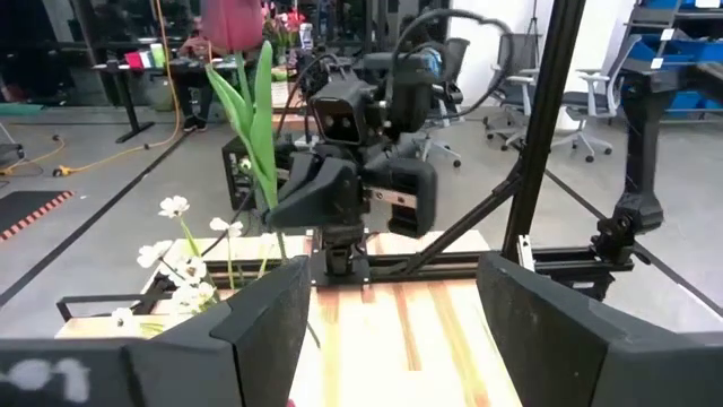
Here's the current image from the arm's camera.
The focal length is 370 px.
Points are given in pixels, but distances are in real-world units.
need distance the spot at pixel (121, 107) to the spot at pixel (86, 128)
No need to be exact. around 72 cm
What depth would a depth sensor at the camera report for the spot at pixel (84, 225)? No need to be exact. around 247 cm
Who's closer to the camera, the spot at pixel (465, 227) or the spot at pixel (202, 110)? the spot at pixel (465, 227)
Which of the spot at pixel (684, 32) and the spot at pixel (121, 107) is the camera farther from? the spot at pixel (121, 107)
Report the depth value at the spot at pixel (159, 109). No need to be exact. around 439 cm
